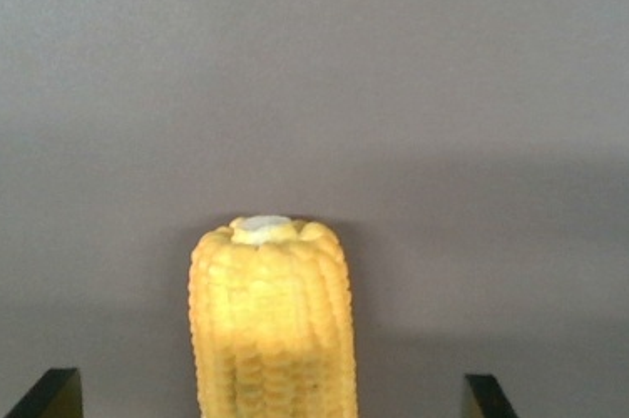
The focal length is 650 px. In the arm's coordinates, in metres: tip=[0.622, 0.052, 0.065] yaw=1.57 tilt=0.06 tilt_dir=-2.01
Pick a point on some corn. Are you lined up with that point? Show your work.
Corn: at (270, 280)
Where the gripper would land: (287, 350)
Gap right in the picture ≈ -0.005 m
Gap up in the picture ≈ 0.020 m
Picture right, in the arm's axes = (cos(yaw), sin(yaw)) = (cos(1.57), sin(1.57)) = (0.001, 1.000)
Picture up, in the arm's axes = (-sin(yaw), cos(yaw)) = (-1.000, 0.001)
Move = gap right · picture right + gap up · picture up = -0.005 · (0.001, 1.000) + 0.020 · (-1.000, 0.001) = (-0.020, -0.005) m
Target = tip + move = (0.622, 0.052) + (-0.020, -0.005) = (0.602, 0.047) m
Distance to move = √((-0.020)² + (-0.005)²) = 0.021 m
Lined up (within 0.02 m)? 0.021 ≥ 0.02, so no
